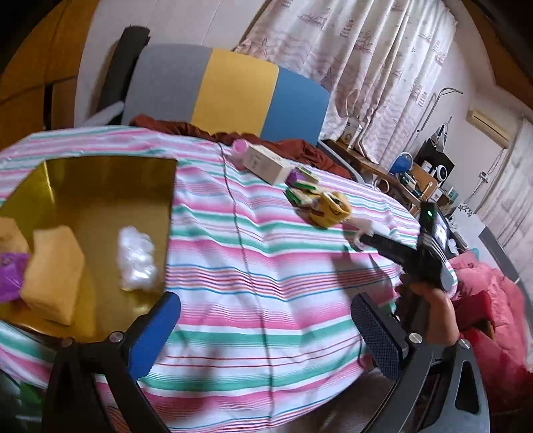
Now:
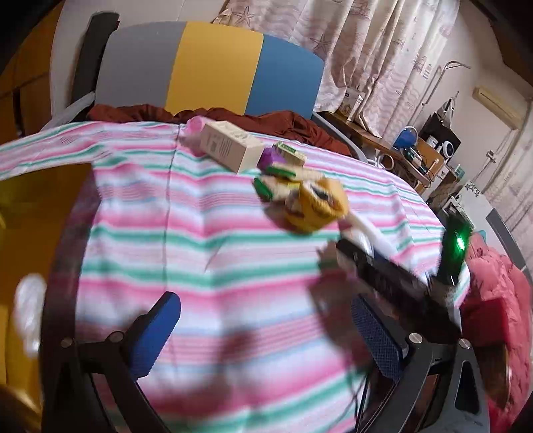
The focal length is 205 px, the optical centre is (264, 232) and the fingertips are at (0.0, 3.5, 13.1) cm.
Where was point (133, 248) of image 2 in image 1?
[211, 224]
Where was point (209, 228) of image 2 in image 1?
[260, 218]
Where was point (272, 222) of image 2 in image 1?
[301, 219]
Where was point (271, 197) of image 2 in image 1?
[299, 203]
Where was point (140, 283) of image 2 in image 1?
[224, 245]
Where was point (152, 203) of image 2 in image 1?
[219, 196]
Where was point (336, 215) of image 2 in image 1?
[345, 213]
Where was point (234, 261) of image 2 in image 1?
[282, 238]
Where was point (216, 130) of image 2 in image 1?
[259, 152]
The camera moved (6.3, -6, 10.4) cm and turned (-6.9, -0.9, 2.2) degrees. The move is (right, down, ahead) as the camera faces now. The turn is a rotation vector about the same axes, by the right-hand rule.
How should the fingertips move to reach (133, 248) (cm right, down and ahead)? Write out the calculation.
Same point in image 1: (211, 224)
Lens distortion: too large to triangulate
Depth ≈ 17.4 cm
Right of the camera ≈ -13.2 cm
Down from the camera ≈ 1.6 cm
Offset = (right, down, depth) - fingertips = (-13.2, 1.6, 17.4) - (0.0, 3.5, 13.1) = (-13.2, -1.9, 4.3) cm
Is that point where the fingertips would close? no
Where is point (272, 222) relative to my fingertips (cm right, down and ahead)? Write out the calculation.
Same point in image 1: (301, 219)
Lens distortion: small
With the camera's turn undone = (301, 219) rotated by (6.9, 0.9, -2.2) degrees = (304, 192)
Disparity in x = 304 - 272 = 32 px
Pixels from centre = 304 - 264 = 40 px
Depth = (focal length * move right - pixels from centre * move ahead) / disparity = (205 * 6.3 - 40 * 10.4) / 32 = (1291.5 - 416) / 32 = 875.5 / 32 = 27.4 cm
Right of the camera = (x - centre x) * depth / focal length = (272 - 264) * 27.4 / 205 = 1.1 cm
Down from the camera = (y - centre y) * depth / focal length = (222 - 232) * 27.4 / 205 = -1.3 cm
Offset = (right, down, depth) - fingertips = (1.1, -1.3, 27.4) - (0.0, 3.5, 13.1) = (1.1, -4.8, 14.3) cm
Is that point where the fingertips would close? no
